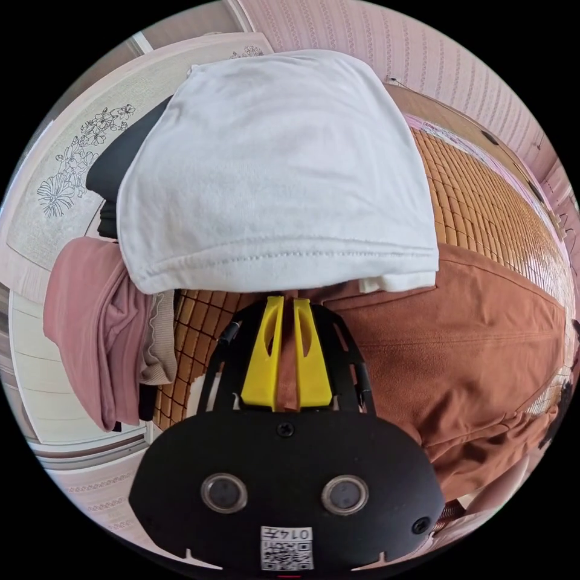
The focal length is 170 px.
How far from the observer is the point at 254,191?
0.188ft

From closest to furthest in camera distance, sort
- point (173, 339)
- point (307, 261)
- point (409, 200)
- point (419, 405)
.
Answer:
point (307, 261) → point (409, 200) → point (419, 405) → point (173, 339)

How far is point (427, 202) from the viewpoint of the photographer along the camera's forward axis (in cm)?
9.6

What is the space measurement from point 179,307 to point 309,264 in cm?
23.4

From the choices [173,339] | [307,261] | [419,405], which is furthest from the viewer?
[173,339]

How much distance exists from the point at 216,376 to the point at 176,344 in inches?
7.60

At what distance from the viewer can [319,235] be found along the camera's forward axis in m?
0.062

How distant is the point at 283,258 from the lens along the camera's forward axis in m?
0.062

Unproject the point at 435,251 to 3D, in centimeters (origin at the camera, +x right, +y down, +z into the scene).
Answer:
(11.3, -3.5, 10.3)

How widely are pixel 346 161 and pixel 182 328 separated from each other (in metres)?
0.258

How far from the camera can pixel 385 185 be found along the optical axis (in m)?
0.074

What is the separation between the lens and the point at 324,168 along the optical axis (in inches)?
2.38

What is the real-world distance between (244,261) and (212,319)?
6.85 inches

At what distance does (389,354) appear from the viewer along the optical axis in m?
0.136

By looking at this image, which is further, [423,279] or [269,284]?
[423,279]

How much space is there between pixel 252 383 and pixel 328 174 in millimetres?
95

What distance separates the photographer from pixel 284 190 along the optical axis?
0.058 m

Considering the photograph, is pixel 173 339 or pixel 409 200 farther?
pixel 173 339

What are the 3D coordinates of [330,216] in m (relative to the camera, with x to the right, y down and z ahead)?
(0.015, -0.031, 0.062)

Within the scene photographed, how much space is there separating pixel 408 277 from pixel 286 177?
92 millimetres

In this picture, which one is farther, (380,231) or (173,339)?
(173,339)

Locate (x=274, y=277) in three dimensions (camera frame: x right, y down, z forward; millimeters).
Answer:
(-7, -7, 64)

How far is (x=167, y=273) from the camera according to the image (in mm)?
80
